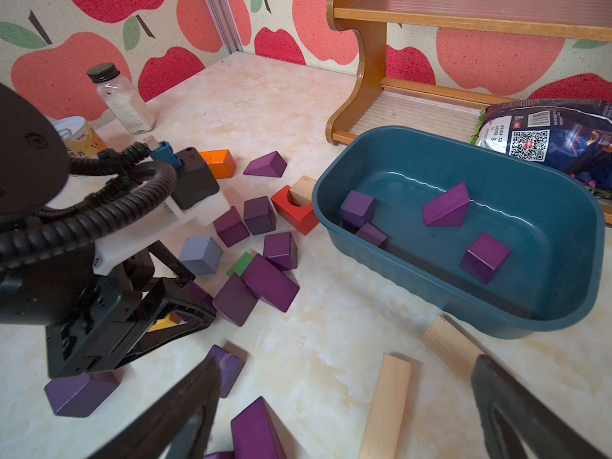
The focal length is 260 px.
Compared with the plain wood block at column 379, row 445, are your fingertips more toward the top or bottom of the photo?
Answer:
top
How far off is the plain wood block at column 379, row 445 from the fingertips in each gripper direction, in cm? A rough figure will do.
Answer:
2 to the right; 13 down; 4 forward
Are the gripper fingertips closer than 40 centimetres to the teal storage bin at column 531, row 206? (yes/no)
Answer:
yes
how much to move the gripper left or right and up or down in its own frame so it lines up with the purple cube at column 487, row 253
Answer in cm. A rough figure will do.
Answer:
13 to the right; 5 down
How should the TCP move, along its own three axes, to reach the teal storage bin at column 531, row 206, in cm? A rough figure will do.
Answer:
20 to the right; 2 down; 20 forward
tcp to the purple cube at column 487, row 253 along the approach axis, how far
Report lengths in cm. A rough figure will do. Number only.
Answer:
15
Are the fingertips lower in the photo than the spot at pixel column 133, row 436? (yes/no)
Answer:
no
